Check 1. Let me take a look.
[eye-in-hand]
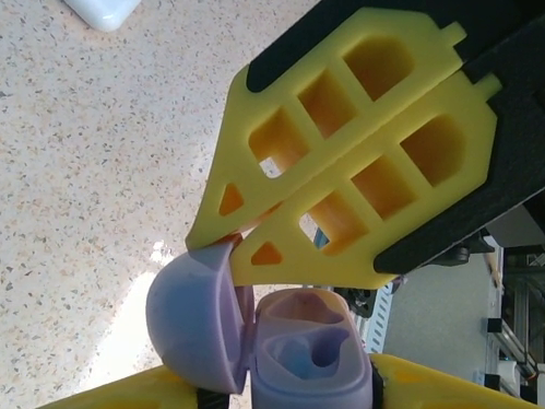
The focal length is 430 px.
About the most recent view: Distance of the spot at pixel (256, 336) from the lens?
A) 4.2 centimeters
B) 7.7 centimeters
B
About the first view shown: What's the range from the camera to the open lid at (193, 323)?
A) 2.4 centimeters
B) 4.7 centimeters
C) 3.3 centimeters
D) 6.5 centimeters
D
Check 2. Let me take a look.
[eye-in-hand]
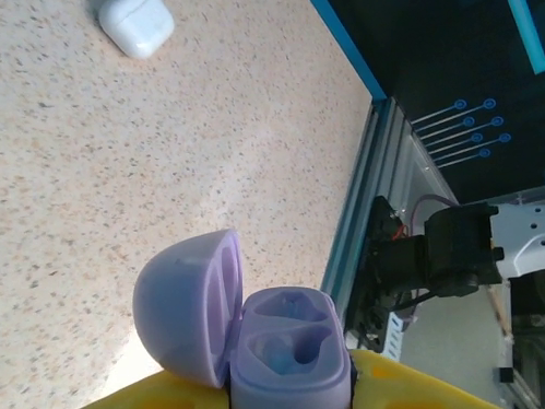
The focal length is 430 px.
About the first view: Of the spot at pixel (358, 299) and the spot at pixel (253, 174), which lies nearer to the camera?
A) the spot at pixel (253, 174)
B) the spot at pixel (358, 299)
A
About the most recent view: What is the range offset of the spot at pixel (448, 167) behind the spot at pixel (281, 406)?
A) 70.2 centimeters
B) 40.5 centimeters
A
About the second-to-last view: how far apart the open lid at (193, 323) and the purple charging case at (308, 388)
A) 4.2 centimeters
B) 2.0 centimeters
B
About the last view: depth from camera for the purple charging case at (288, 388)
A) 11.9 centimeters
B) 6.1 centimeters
B
